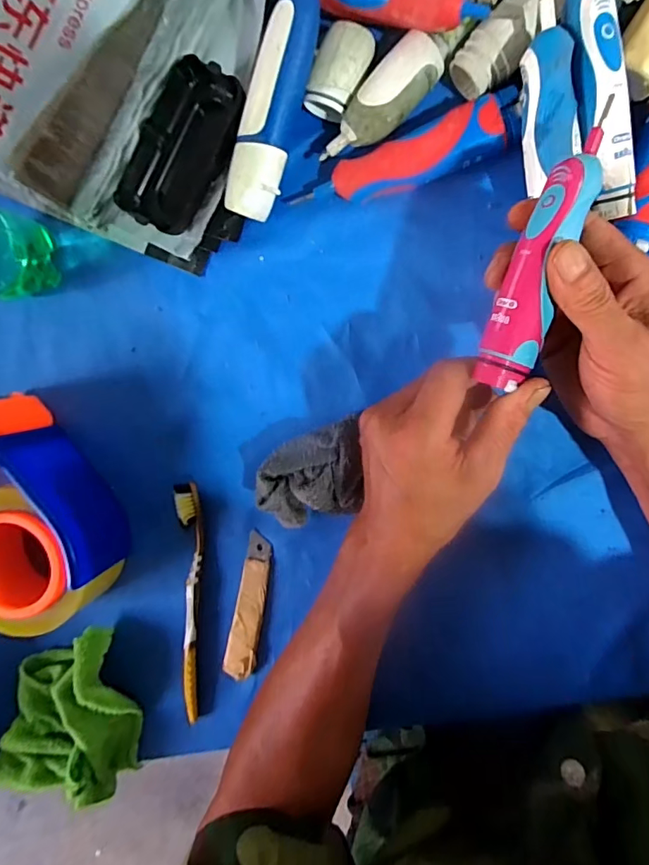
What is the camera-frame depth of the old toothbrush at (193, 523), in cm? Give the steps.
Edge pixels: (186, 482), (196, 722)
Actual size parallel to the image plane ≈ 18.0 cm
Apparent size = √((196 - 186)² + (722 - 482)²) = 240 px
Focal length ≈ 470 px
Depth = focal length · actual size / apparent size = 470 · 18.0 / 240 = 35.2 cm
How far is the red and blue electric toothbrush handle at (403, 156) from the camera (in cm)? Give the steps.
Edge pixels: (288, 203), (518, 98)
Actual size parallel to the image plane ≈ 17.0 cm
Apparent size = √((518 - 288)² + (203 - 98)²) = 253 px
Depth = focal length · actual size / apparent size = 470 · 17.0 / 253 = 31.6 cm
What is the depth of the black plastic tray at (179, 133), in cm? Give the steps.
Edge pixels: (220, 67), (141, 224)
Actual size parallel to the image plane ≈ 12.1 cm
Apparent size = √((220 - 141)² + (224 - 67)²) = 176 px
Depth = focal length · actual size / apparent size = 470 · 12.1 / 176 = 32.3 cm
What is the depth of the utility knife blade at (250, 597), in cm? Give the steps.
Edge pixels: (266, 539), (235, 681)
Actual size parallel to the image plane ≈ 10.9 cm
Apparent size = √((266 - 235)² + (681 - 539)²) = 145 px
Depth = focal length · actual size / apparent size = 470 · 10.9 / 145 = 35.3 cm
